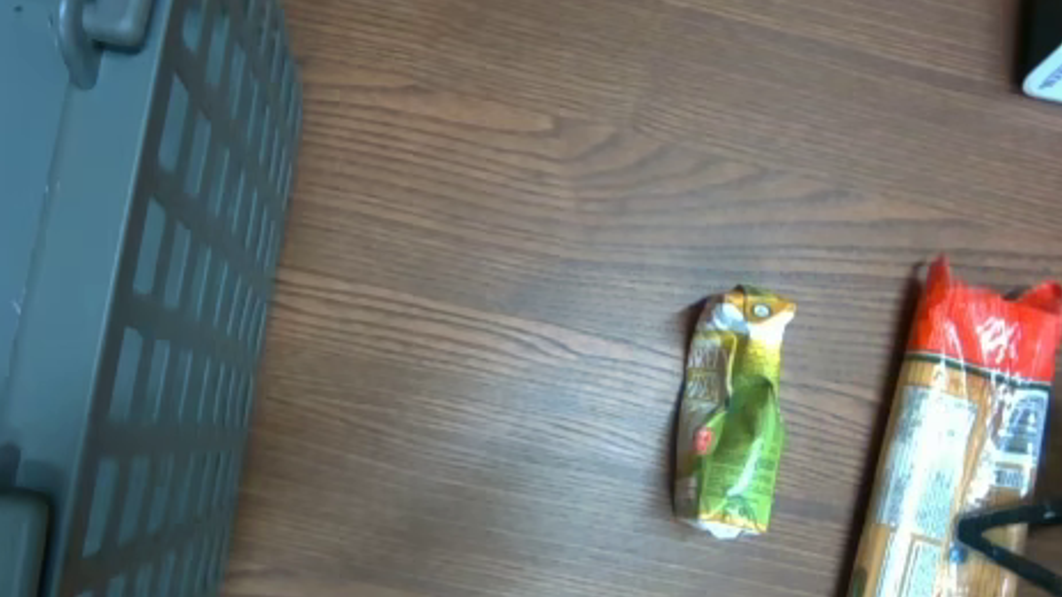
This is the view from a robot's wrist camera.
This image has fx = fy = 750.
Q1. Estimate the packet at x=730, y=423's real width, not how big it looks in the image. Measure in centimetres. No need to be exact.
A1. Probably around 5 centimetres.

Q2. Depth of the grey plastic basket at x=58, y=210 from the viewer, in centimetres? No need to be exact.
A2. Approximately 18 centimetres.

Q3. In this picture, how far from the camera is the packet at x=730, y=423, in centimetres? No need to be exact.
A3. Roughly 39 centimetres from the viewpoint.

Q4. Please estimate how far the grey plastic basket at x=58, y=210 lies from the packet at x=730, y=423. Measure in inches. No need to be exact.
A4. The distance is about 12 inches.

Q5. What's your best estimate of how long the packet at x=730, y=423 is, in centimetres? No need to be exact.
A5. It's about 13 centimetres long.

